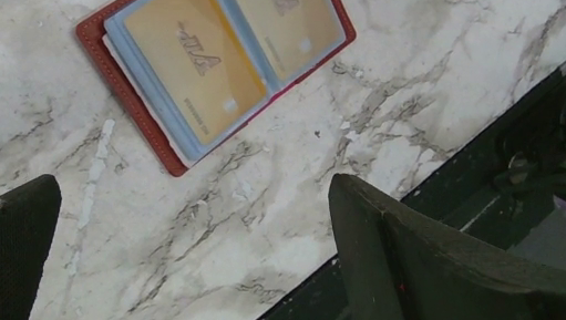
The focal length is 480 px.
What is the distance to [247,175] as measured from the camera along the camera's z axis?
313mm

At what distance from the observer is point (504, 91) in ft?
1.466

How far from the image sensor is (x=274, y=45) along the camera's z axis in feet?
0.961

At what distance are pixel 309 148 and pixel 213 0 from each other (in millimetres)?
124

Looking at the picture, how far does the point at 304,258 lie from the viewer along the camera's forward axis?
354mm

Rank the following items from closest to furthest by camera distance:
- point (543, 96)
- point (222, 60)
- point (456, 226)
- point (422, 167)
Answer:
point (222, 60) → point (422, 167) → point (456, 226) → point (543, 96)

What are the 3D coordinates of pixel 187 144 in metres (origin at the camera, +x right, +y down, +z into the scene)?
(-0.055, -0.009, 0.272)

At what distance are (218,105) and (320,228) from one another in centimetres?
13.0

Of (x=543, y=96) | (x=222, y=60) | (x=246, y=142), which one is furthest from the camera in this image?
(x=543, y=96)

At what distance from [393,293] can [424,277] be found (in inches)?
0.65

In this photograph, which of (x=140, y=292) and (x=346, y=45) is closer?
(x=140, y=292)

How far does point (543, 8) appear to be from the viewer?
456 mm

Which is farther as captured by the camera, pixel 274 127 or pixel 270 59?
pixel 274 127

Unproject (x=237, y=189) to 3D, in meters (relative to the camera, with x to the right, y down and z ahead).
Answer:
(-0.030, 0.019, 0.311)

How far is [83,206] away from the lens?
0.842ft

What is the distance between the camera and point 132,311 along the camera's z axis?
0.287 meters

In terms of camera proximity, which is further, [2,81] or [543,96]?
[543,96]

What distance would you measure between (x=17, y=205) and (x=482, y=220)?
0.424 metres

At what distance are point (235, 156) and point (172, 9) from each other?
0.101 m

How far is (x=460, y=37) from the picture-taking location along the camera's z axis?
0.401 metres

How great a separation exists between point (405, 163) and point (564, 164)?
20.4cm

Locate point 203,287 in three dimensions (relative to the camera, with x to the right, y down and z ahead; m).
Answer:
(-0.052, 0.082, 0.312)

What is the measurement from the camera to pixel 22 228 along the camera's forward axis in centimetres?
11.2
